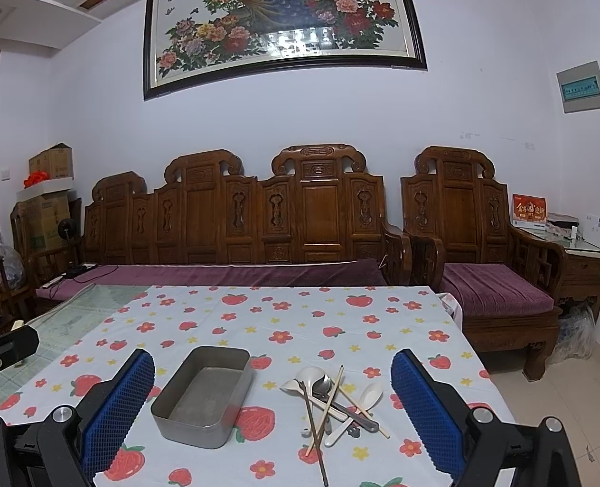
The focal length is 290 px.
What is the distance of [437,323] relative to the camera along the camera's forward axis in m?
0.683

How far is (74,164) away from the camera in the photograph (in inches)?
71.07

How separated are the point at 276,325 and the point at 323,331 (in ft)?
0.397

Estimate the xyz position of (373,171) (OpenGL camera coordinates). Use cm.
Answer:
(41.5, 40.6, -158.3)

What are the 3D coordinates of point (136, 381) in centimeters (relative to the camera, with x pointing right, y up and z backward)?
(-5.9, -5.0, -8.6)

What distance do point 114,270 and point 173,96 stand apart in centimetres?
120.8

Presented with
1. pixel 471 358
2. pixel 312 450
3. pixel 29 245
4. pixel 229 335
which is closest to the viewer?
pixel 312 450

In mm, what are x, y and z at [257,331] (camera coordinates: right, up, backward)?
(-102, -217, -692)

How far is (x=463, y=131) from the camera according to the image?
57.10 inches

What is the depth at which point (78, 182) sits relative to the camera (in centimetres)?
183.2

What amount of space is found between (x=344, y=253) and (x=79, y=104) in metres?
2.369

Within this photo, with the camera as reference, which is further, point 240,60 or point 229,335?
point 240,60

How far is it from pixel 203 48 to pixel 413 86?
4.289 feet

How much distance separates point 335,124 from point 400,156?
0.403 meters

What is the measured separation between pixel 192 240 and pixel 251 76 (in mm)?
1069

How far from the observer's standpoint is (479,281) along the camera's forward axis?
1135 mm

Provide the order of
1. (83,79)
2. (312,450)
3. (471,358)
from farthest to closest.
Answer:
(83,79) → (471,358) → (312,450)

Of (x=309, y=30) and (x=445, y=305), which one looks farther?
(x=309, y=30)

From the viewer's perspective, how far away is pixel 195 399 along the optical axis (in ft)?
1.472

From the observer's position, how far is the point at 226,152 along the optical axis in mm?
1637

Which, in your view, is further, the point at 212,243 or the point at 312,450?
the point at 212,243

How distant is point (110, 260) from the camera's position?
176.6 centimetres

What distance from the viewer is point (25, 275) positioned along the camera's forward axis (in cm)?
132.0
